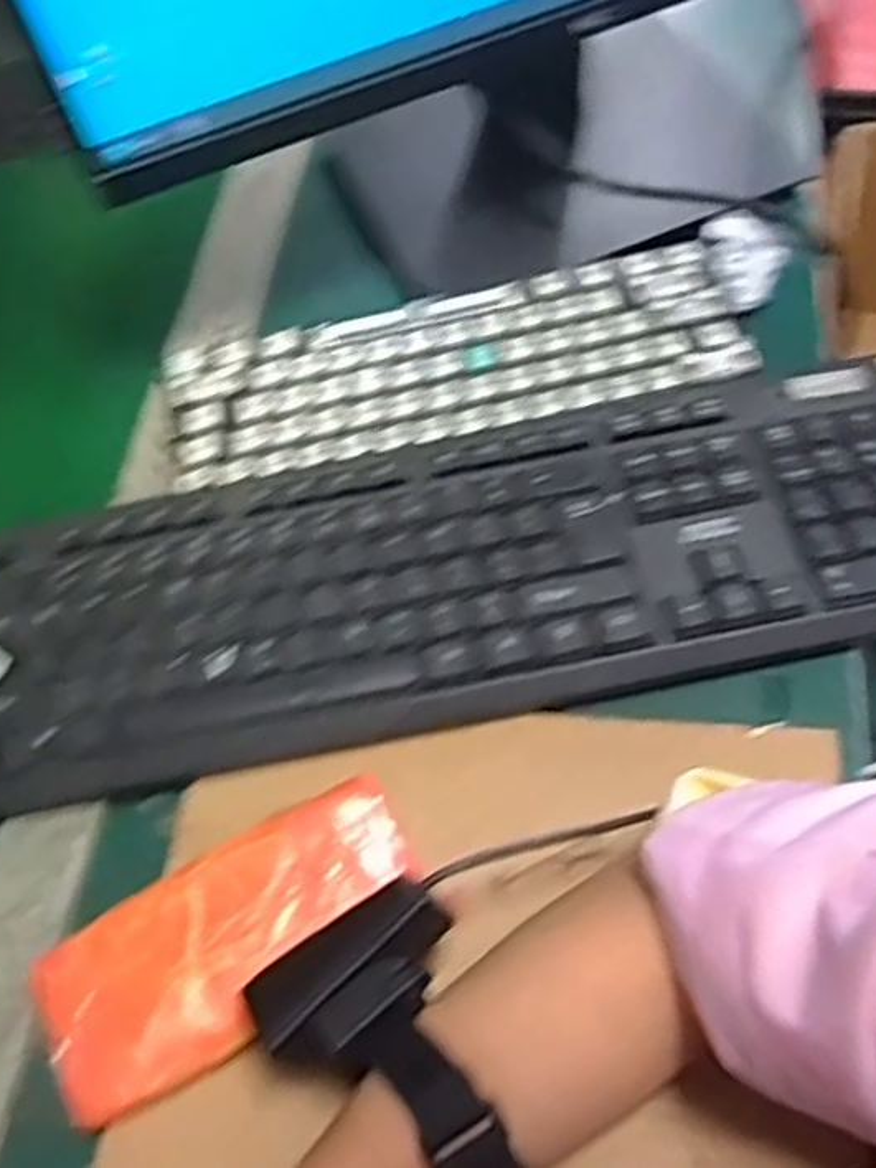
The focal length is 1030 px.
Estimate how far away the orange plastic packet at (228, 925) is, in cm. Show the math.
Edge pixels: (49, 1052), (408, 848)
Actual span ≈ 14.9 cm
Span in pixels = √((408 − 49)² + (1052 − 848)²) = 413 px
Depth = focal length × actual span / span in pixels = 1030 × 14.9 / 413 = 37.2 cm
